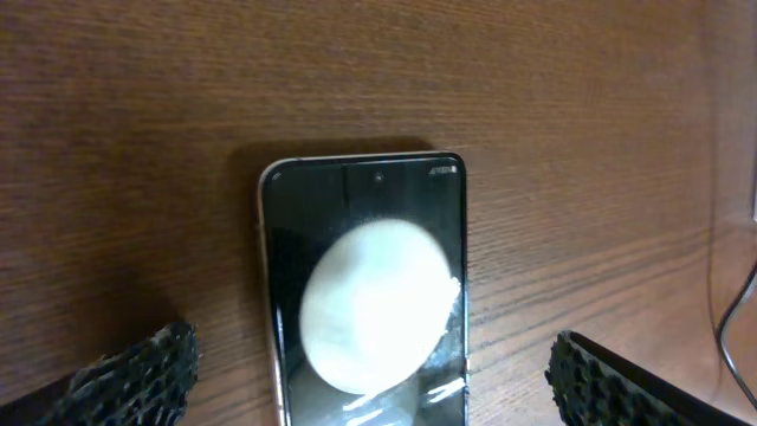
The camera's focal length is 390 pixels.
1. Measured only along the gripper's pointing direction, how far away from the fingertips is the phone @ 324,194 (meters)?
Close to 0.029 m.
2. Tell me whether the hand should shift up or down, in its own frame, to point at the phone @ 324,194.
You'd move up.
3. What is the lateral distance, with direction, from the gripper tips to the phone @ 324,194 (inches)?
0.6 in to the left, more or less.
